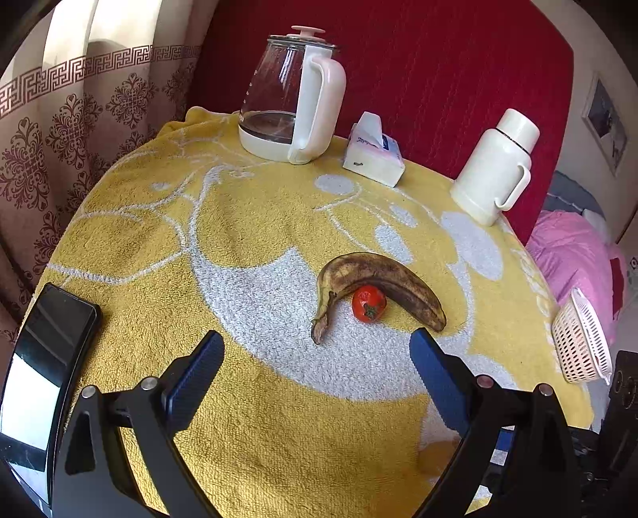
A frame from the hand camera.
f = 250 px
Q: Seen from the camera, which is farther off, the tissue pack located at [375, 155] or the small red tomato located at [369, 305]? Answer in a sentence.
A: Between the tissue pack located at [375, 155] and the small red tomato located at [369, 305], the more distant from the lens is the tissue pack.
Q: Find the depth of the white flask located at [495, 167]. Answer in a sentence.
A: Looking through the camera, the white flask located at [495, 167] is about 33.9 cm away.
Q: which one closer to camera, the tabletop located at [247, 434] or the brown-spotted banana located at [383, 279]? Answer in a sentence.
A: Of the brown-spotted banana located at [383, 279] and the tabletop located at [247, 434], the one nearer the lens is the tabletop.
